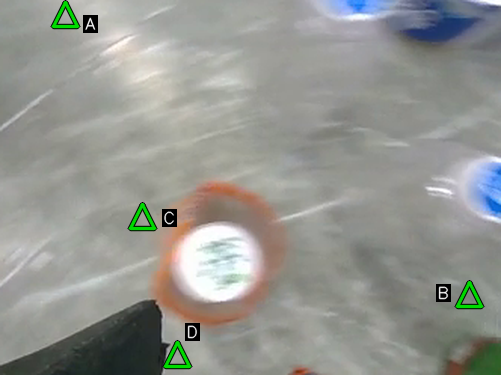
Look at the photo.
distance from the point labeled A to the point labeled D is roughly two hundred fifty-two millimetres
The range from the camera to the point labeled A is four hundred forty-nine millimetres.
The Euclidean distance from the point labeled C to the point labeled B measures two hundred sixty-four millimetres.
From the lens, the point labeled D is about four hundred forty millimetres away.
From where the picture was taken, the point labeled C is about four hundred forty-four millimetres away.
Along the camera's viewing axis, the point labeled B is four hundred sixty-two millimetres out.
